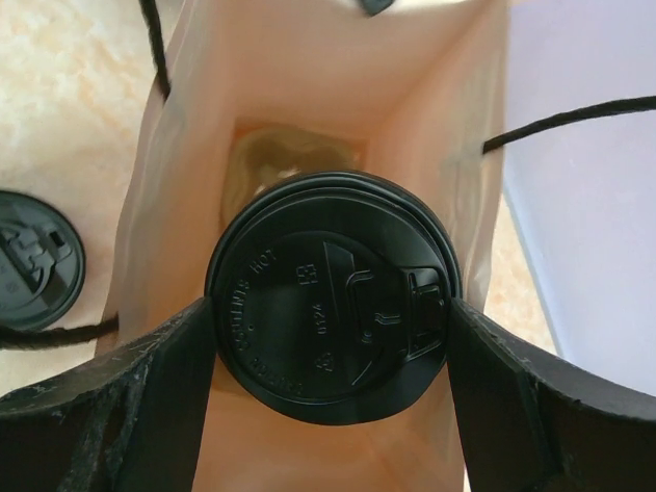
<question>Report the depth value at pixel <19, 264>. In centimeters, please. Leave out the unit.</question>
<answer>29.5</answer>
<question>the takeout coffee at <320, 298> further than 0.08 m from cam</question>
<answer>Yes</answer>
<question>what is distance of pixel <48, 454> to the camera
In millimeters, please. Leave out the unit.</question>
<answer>61</answer>
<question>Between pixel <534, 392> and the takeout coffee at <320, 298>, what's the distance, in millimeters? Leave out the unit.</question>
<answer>73</answer>
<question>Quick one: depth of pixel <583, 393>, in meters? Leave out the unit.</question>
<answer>0.075</answer>
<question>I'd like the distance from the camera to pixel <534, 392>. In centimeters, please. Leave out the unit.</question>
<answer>8.1</answer>
